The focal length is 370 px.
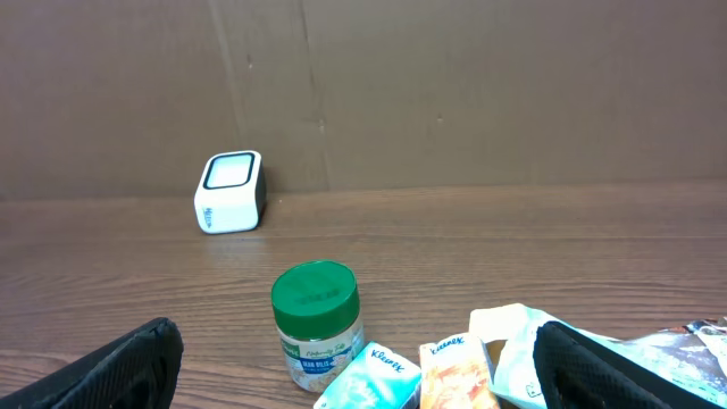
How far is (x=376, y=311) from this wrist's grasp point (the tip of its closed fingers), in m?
0.28

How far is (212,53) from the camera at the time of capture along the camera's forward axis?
58.4 cm

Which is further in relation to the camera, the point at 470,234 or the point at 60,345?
the point at 470,234

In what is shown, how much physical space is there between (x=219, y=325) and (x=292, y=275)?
138mm

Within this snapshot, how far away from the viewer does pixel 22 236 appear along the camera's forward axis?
609 millimetres

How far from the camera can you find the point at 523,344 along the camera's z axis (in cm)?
26.0

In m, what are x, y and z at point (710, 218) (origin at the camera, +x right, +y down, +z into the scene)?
(0.434, 0.020, 0.453)

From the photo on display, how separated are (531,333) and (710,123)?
481 millimetres

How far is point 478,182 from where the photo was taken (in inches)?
23.73

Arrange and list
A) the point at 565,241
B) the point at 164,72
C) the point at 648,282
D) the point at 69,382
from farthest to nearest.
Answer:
1. the point at 164,72
2. the point at 565,241
3. the point at 648,282
4. the point at 69,382

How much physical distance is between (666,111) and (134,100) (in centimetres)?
84.0

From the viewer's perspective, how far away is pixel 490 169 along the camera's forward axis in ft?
1.94

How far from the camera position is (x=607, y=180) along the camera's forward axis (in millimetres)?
566

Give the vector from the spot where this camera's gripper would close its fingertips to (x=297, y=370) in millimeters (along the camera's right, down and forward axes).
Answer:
(-48, 93, 184)

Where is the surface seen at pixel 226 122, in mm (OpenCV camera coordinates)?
(-230, -139, 632)

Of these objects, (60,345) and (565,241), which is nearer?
(60,345)

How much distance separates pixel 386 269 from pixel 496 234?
154 millimetres

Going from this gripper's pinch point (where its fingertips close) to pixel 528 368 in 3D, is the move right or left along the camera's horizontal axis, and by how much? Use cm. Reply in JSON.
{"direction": "right", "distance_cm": 11.0}

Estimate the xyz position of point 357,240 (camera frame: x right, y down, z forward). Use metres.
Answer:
(-0.004, 0.050, 0.494)

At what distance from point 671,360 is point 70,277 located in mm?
638

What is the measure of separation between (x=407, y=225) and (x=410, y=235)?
0.03m

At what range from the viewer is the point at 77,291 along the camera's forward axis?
1.482ft

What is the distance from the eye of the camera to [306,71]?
0.57 metres

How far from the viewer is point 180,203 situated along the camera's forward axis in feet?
2.21

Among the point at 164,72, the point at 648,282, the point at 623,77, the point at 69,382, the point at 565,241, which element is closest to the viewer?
the point at 69,382

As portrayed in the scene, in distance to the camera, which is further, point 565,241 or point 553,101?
point 553,101

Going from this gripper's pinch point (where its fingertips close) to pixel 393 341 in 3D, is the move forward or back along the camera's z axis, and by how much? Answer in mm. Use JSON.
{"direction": "forward", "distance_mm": 236}
